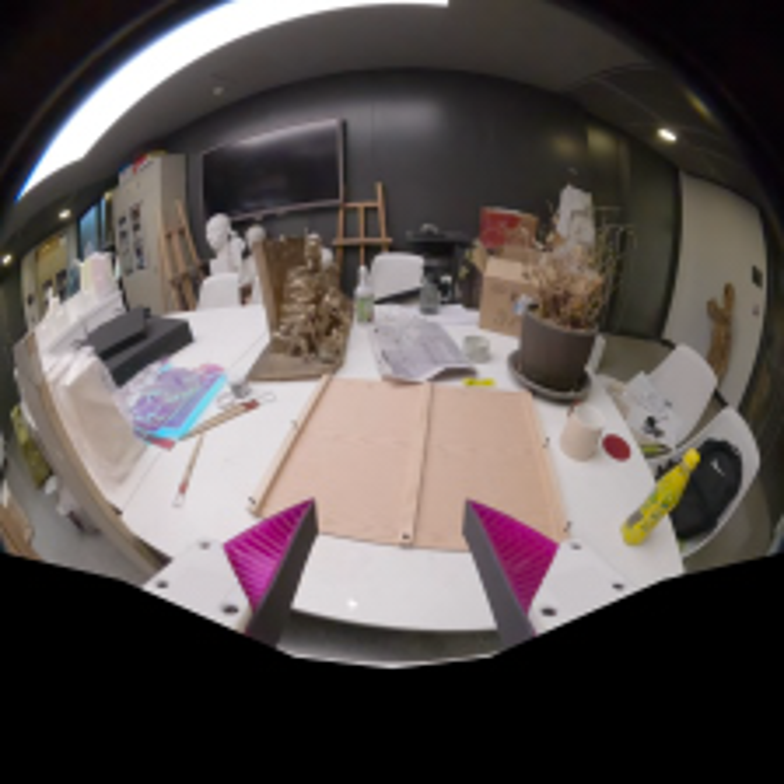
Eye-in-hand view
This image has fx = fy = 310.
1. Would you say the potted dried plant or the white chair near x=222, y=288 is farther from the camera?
the white chair
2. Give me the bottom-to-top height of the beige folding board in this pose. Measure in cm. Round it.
2 cm
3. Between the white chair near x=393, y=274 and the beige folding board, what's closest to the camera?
the beige folding board
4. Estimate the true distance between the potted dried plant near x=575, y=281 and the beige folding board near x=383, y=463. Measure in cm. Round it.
69 cm
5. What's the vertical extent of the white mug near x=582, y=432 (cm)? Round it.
9 cm
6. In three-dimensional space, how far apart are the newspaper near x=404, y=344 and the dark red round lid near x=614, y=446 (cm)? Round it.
71 cm
